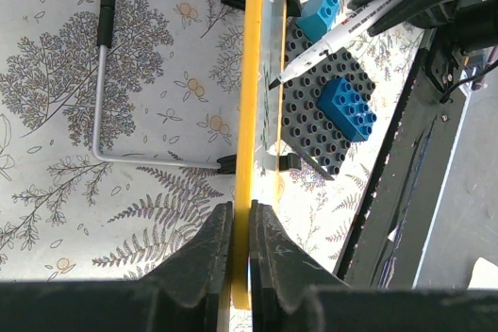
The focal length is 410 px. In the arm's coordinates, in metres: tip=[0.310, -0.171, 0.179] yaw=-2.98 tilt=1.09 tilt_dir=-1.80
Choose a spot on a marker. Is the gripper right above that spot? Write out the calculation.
Marker: pixel (362, 19)
Going straight down, the gripper lands at: (108, 206)
Offset right in the image ≈ 0.063 m
Offset up in the image ≈ 0.090 m
Image right, in the arm's axes = (cos(yaw), sin(yaw)) = (cos(-2.98), sin(-2.98)) = (-0.987, -0.161)
Image up, in the arm's axes = (-sin(yaw), cos(yaw)) = (0.161, -0.987)
Move = offset right * image right + offset up * image up = 0.063 * (-0.987, -0.161) + 0.090 * (0.161, -0.987) = (-0.048, -0.099) m
Goal = tip + move = (0.310, -0.171) + (-0.048, -0.099) = (0.262, -0.270) m
Length of the move = sqrt((-0.048)^2 + (-0.099)^2) = 0.110 m
Lined up (within 0.02 m)? 0.110 >= 0.02, so no
